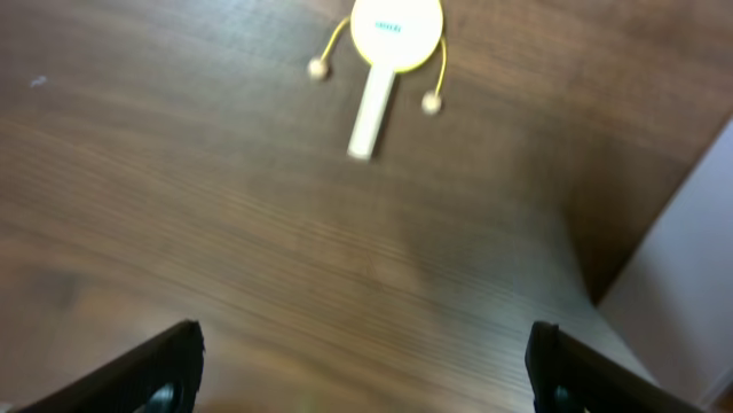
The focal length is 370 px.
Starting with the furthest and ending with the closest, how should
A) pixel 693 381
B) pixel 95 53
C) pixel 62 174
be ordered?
pixel 62 174 > pixel 95 53 > pixel 693 381

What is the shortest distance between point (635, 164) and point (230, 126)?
0.857 feet

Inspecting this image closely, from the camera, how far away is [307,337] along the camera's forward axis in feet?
0.97

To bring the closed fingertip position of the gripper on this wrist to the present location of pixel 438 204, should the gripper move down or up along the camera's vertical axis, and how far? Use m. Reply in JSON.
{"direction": "up", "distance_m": 0.036}

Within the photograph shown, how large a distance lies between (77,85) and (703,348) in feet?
1.29

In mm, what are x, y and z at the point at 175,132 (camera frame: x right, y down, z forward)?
(-128, -50, 247)

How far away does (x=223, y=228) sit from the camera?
0.27 m

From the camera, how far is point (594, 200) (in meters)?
0.24

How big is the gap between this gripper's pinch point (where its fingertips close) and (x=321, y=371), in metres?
0.24

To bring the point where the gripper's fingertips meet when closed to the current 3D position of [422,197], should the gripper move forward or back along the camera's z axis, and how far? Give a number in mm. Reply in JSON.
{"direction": "forward", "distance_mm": 156}

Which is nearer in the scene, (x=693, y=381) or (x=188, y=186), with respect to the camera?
(x=693, y=381)

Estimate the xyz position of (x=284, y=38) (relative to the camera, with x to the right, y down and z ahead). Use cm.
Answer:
(-5.0, -10.2, 22.3)

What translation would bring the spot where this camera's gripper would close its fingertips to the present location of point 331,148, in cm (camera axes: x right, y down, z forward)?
(-2.2, -7.2, 14.8)

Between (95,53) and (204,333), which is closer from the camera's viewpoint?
(95,53)

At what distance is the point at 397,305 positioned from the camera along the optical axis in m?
0.28

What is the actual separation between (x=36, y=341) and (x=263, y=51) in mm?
318

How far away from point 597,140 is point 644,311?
109 mm

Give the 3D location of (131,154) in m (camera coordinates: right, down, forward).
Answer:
(-0.162, -0.037, 0.254)

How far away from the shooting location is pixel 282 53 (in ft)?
0.74

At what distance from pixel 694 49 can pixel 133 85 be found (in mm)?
339

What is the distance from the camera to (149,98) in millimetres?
240

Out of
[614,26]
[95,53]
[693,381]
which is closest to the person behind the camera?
[693,381]

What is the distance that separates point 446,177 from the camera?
24.5 centimetres

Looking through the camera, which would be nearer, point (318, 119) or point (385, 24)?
point (385, 24)

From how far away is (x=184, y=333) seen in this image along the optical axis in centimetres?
8.6

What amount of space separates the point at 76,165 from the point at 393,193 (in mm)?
223

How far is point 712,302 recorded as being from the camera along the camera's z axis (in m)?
0.19
